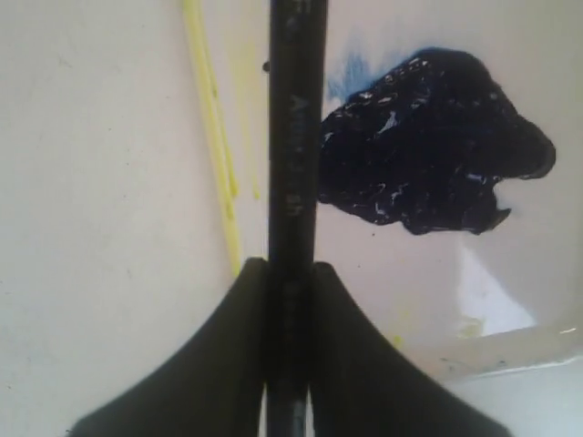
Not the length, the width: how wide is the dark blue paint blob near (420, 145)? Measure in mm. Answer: 90 mm
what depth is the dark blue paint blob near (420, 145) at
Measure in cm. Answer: 21.0 cm
